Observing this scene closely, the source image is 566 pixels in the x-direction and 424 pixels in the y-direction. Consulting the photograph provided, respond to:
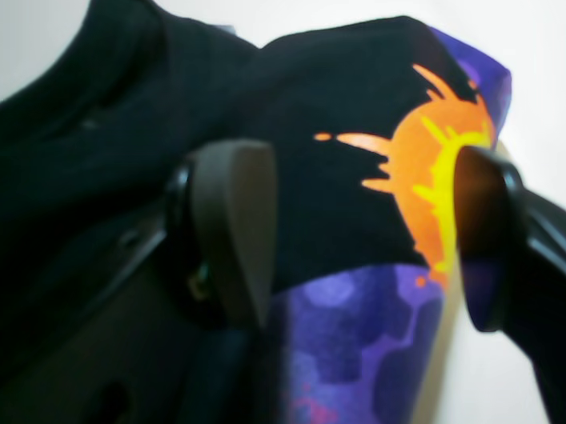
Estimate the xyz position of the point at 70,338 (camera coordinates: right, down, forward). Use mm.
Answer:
(-27, 17, 64)

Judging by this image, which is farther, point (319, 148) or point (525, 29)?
point (525, 29)

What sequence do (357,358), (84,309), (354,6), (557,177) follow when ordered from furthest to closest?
(354,6) > (557,177) > (357,358) > (84,309)

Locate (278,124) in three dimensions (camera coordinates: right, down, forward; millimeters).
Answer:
(0, -32, 164)

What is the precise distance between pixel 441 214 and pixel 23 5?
39.0cm

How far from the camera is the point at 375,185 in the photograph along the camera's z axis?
146 millimetres

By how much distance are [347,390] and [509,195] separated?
0.258 ft

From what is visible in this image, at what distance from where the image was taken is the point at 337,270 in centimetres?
13.8

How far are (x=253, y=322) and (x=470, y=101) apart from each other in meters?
0.128

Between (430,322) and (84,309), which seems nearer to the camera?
(84,309)

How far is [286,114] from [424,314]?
0.088m

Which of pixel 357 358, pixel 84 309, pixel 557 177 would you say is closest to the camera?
pixel 84 309

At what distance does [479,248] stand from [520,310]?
1.6 cm

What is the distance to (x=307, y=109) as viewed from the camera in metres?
0.164

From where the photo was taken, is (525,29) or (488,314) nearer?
(488,314)

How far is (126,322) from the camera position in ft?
0.246

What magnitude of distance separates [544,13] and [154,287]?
29.9 cm

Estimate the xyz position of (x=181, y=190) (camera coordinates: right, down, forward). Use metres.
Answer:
(-0.018, -0.004, 0.088)

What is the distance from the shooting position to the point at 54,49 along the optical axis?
349 millimetres

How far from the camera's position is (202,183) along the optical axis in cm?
8.5

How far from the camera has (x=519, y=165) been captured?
207 millimetres

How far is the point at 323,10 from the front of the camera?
30.7cm

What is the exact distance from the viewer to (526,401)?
159 mm
